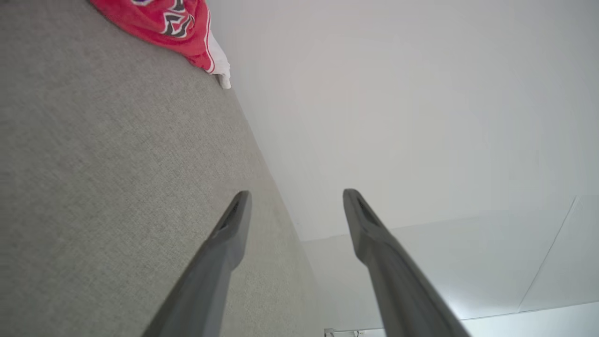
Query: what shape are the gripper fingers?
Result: they're long and narrow, tapering toward blunt tips.
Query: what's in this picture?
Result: a gripper's two dark fingers point at a grey textured surface beside a plain white area, with some bunched red and white fabric in the top left.
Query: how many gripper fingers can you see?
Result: there are two gripper fingers.
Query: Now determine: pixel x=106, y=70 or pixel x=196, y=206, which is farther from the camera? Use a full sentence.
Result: Out of pixel x=106, y=70 and pixel x=196, y=206, the one further from the camera is pixel x=196, y=206.
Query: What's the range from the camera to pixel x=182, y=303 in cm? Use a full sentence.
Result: Pixel x=182, y=303 lies at roughly 5.6 cm from the camera.
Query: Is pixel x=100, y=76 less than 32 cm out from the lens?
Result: yes
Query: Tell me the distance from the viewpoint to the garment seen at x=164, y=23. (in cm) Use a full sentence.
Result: The garment seen at x=164, y=23 appears at a camera distance of 18.9 cm.
